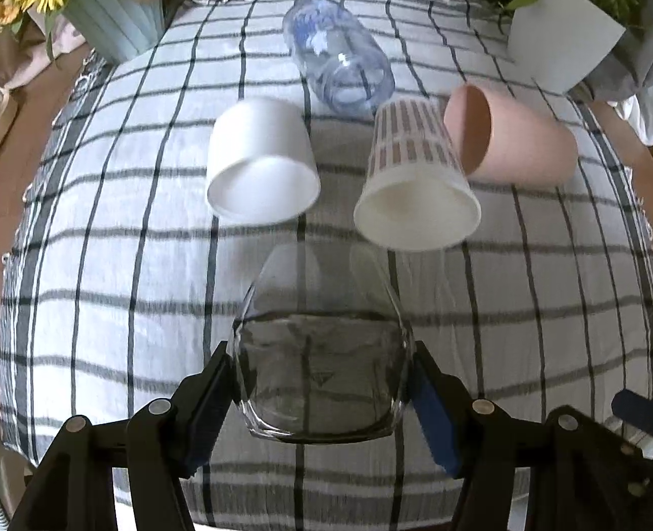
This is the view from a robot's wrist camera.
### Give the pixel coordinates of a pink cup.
(511, 136)

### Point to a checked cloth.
(122, 278)

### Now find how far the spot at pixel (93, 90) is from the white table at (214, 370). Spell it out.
not in this picture

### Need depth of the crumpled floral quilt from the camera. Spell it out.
not in view

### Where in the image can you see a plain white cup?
(261, 161)

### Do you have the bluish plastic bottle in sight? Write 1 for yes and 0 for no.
1

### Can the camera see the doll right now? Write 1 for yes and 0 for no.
0

